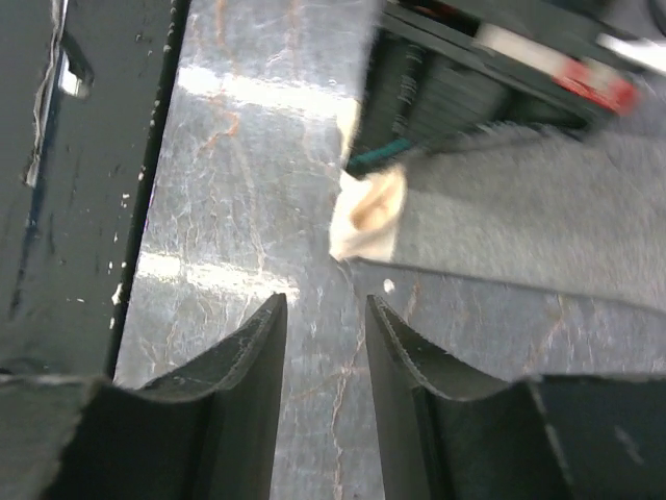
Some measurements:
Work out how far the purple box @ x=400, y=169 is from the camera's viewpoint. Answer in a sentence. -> I can't answer that: there isn't a purple box in the photo.
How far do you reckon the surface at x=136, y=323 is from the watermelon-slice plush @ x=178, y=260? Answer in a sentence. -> I can't see the watermelon-slice plush here.
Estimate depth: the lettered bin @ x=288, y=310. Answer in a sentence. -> I can't see the lettered bin here.
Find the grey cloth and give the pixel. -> x=520, y=208
